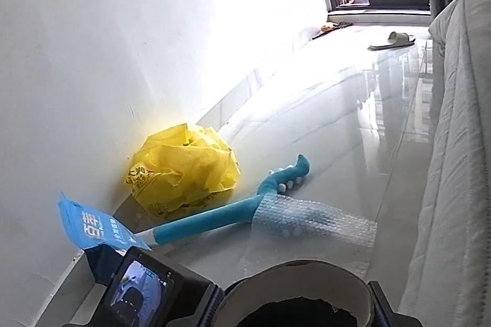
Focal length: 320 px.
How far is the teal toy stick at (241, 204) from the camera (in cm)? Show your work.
True size ≈ 45.4 cm
Opposite edges: (160, 244), (308, 172)
Apparent size = √((308 − 160)² + (244 − 172)²) = 165 px
Depth = focal length × true size ÷ apparent size = 320 × 45.4 ÷ 165 = 88.0 cm
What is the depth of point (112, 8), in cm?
69.0
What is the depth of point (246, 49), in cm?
127.8
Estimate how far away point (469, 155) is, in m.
0.24
